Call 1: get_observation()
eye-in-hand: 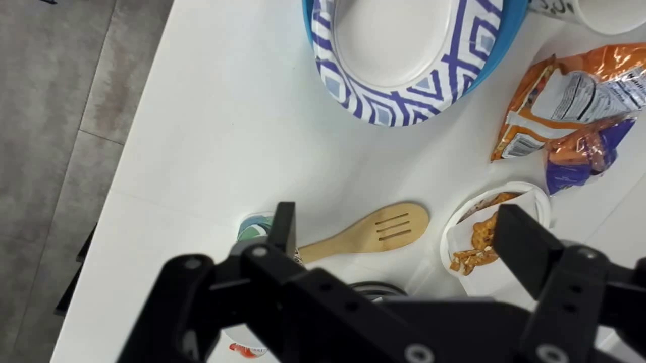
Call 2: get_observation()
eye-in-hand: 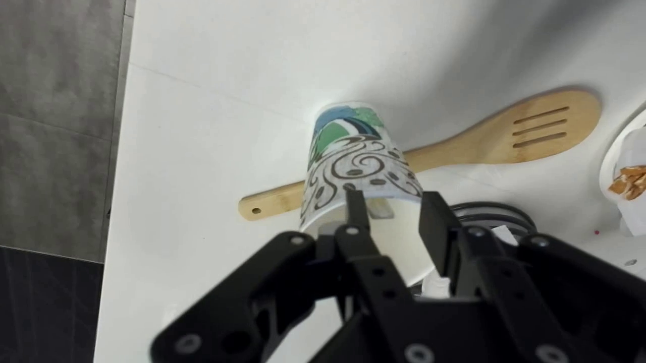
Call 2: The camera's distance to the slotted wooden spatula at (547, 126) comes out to 28.6 cm.
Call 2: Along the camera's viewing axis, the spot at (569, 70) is 26.1 cm out.
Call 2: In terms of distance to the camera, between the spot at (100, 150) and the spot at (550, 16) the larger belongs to the spot at (100, 150).
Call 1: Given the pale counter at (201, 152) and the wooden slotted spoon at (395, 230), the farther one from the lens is the wooden slotted spoon.
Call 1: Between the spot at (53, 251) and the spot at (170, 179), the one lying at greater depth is the spot at (53, 251).
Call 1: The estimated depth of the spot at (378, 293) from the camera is 46.3 cm.
